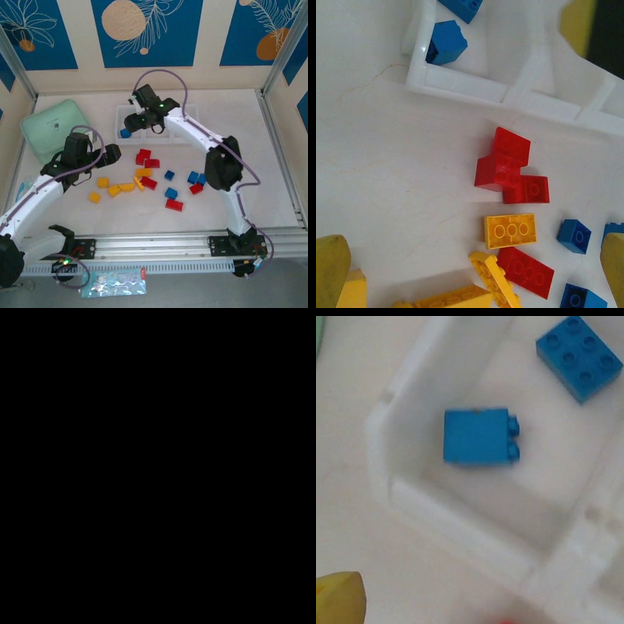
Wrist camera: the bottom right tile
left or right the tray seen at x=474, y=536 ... left
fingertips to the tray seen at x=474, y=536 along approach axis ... 9 centimeters
